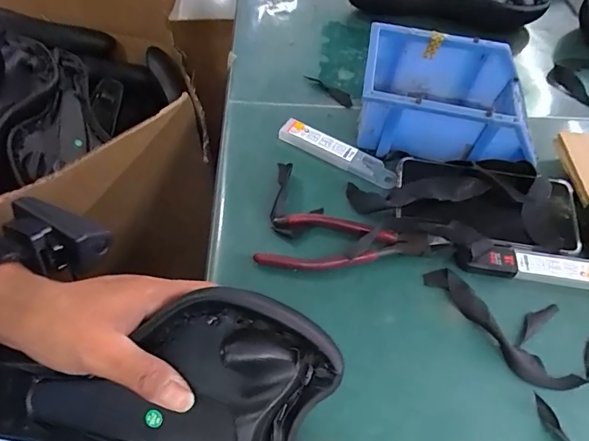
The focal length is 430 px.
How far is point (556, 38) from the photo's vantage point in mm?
609

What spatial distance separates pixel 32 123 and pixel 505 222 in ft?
1.818

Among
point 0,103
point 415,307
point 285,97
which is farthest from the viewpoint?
point 0,103

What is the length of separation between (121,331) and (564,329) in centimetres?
34.0

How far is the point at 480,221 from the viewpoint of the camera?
0.393m

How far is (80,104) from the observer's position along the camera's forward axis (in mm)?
613

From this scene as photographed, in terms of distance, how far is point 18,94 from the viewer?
0.539m

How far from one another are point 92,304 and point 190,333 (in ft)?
0.188

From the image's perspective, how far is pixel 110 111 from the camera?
657mm

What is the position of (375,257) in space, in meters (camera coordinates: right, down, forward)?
(0.071, 0.033, 0.378)

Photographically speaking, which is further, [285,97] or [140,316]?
[285,97]

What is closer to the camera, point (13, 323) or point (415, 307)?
point (13, 323)

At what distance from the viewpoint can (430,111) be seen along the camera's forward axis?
15.48 inches

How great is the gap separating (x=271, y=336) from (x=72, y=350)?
0.107m

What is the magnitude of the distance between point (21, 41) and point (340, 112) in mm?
482

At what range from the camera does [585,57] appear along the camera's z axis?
1.939 ft

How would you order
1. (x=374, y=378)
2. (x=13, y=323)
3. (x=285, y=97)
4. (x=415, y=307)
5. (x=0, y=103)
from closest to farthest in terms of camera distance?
(x=13, y=323)
(x=374, y=378)
(x=415, y=307)
(x=285, y=97)
(x=0, y=103)

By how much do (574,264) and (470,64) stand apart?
0.232 metres

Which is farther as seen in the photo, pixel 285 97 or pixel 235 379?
pixel 285 97

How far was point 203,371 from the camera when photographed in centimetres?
24.4

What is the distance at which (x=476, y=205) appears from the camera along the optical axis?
0.401 meters

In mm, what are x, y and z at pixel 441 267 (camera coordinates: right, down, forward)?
(131, 42, 383)

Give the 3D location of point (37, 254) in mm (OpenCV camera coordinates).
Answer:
(-168, 22, 281)
